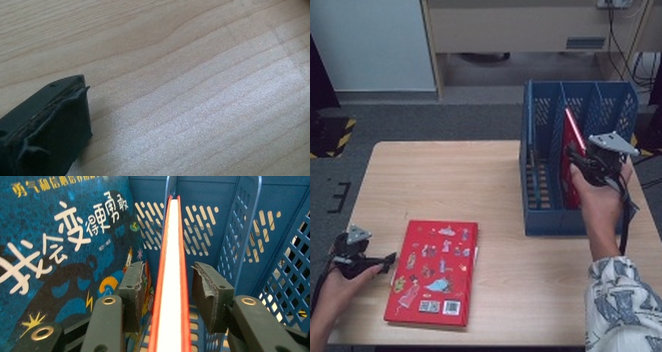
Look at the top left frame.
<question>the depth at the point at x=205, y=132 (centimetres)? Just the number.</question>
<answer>9.7</answer>
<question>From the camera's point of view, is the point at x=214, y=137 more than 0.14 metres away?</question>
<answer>no</answer>
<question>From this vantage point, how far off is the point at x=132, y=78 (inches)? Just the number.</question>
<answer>4.3</answer>
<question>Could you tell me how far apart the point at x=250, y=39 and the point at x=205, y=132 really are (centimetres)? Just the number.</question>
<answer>4.7</answer>
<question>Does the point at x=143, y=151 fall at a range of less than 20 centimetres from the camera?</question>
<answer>yes</answer>
